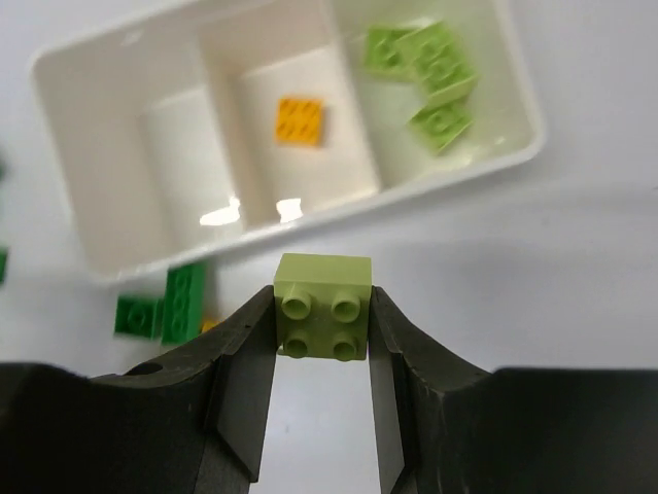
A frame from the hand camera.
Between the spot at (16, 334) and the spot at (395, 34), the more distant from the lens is the spot at (16, 334).
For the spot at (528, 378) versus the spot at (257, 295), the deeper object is the spot at (257, 295).
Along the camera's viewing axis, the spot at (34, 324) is 34 cm out.
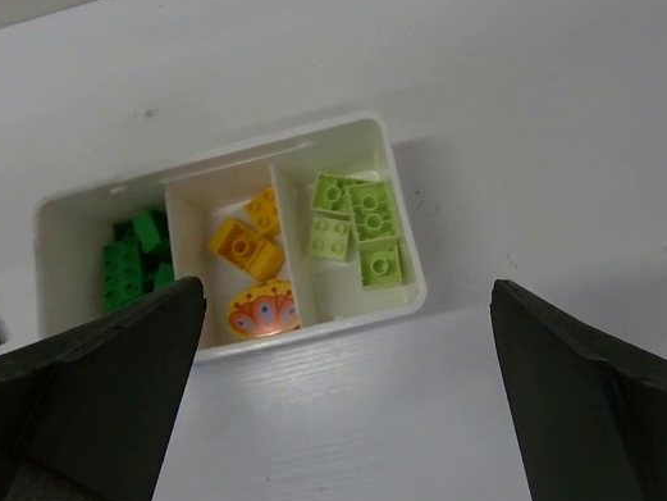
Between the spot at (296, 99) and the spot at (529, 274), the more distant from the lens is the spot at (296, 99).
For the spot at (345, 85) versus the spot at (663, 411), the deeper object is the spot at (345, 85).
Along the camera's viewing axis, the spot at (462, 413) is 39 cm out.
